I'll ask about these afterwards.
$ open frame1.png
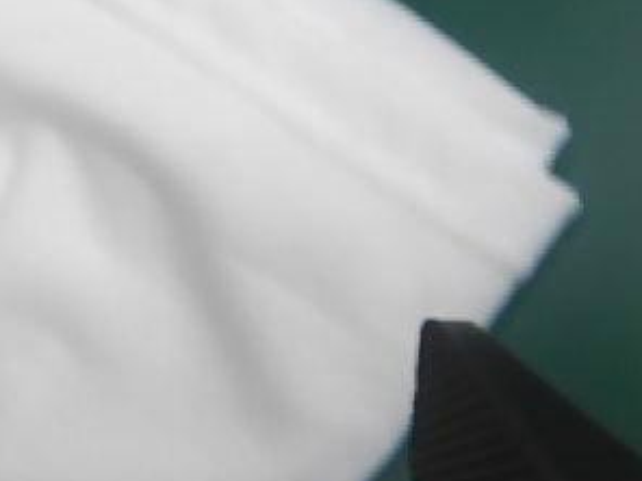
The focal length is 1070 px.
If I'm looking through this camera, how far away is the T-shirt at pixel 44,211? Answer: Roughly 26.7 cm from the viewpoint.
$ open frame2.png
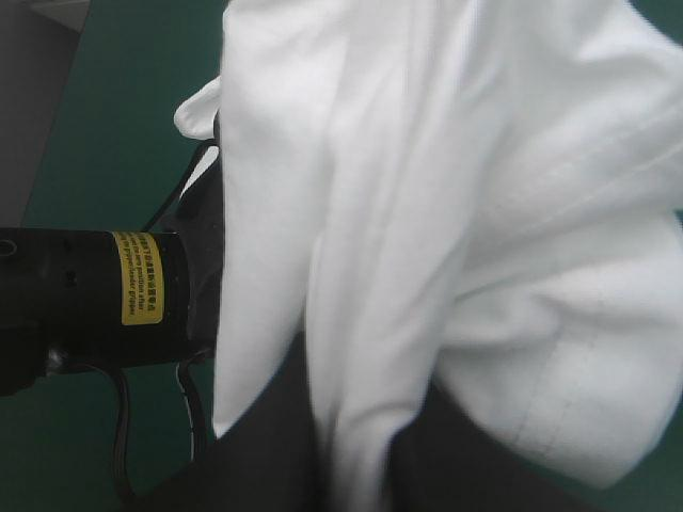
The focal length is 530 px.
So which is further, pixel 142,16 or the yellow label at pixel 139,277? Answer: Pixel 142,16 is deeper.
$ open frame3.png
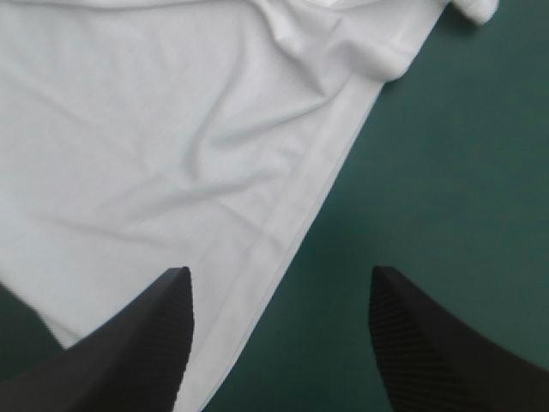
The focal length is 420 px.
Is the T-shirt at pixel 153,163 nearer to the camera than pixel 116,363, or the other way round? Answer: Should be pixel 116,363.
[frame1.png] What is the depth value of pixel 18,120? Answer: Depth: 27.2 cm.
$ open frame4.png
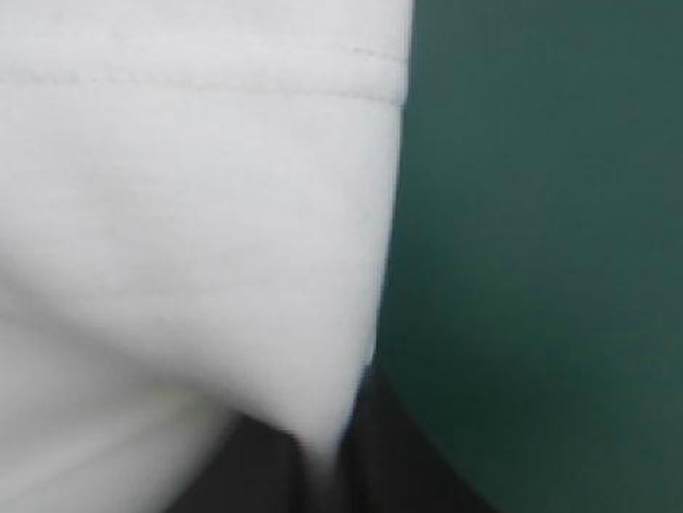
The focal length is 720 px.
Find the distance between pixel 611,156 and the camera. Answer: Approximately 16.6 cm.
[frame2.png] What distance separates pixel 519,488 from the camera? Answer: 6.3 cm, roughly.
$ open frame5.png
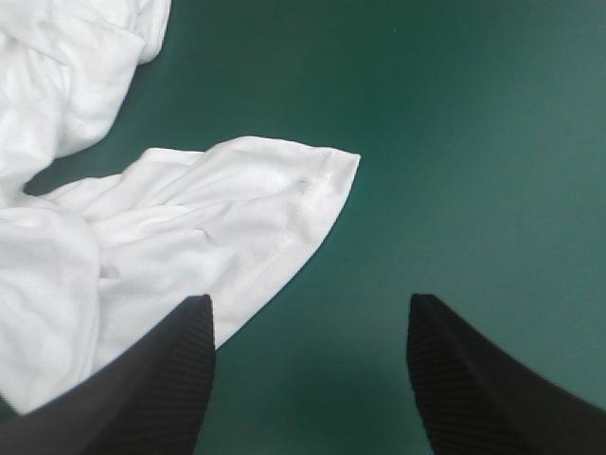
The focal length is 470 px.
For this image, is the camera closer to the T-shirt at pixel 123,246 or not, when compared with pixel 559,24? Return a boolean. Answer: true
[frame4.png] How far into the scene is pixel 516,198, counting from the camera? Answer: Pixel 516,198 sits about 16.8 cm away.
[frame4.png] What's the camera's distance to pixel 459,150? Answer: Around 16.8 cm.
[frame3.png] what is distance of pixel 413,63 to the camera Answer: It's about 28.2 cm away.
